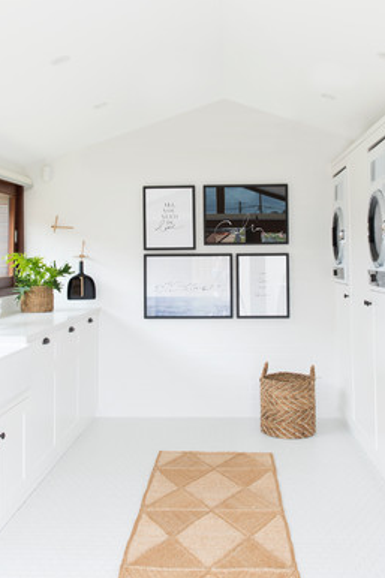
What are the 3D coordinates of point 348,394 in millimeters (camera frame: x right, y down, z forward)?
(1139, 762, 4260)

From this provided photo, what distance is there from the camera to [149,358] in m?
4.62

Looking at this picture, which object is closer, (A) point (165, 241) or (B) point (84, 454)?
(B) point (84, 454)

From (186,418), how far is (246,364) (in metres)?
0.62

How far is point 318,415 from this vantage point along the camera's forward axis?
14.9 feet

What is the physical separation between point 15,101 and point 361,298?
7.86 ft

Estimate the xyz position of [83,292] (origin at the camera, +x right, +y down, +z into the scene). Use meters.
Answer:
(-0.85, 0.02, 4.54)

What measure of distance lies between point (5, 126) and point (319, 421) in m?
3.08

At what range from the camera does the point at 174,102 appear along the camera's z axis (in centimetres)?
419

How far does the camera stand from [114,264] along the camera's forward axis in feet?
15.1

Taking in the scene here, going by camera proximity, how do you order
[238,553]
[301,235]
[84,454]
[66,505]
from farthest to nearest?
[301,235]
[84,454]
[66,505]
[238,553]

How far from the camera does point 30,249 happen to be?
4688mm

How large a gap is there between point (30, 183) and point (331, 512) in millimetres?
3225

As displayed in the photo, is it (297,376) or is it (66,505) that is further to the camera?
(297,376)

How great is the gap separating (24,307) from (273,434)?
1.98 metres

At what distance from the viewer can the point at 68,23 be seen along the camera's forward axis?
2523mm

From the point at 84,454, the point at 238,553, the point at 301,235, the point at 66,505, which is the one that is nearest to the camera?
the point at 238,553

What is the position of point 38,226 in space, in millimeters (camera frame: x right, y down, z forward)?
(-1250, -511, 4665)

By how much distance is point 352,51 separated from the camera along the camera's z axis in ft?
9.20

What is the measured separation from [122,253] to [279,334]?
1398mm

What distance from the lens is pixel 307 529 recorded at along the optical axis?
2.75 metres

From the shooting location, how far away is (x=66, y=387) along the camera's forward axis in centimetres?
382

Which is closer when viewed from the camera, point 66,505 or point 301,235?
point 66,505
